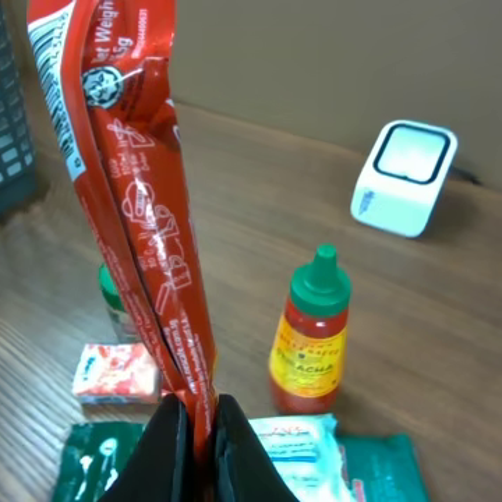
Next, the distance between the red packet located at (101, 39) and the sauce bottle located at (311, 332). Approximately 0.277 m.
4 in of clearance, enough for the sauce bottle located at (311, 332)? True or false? true
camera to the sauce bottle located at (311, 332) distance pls Depth: 0.317 m.
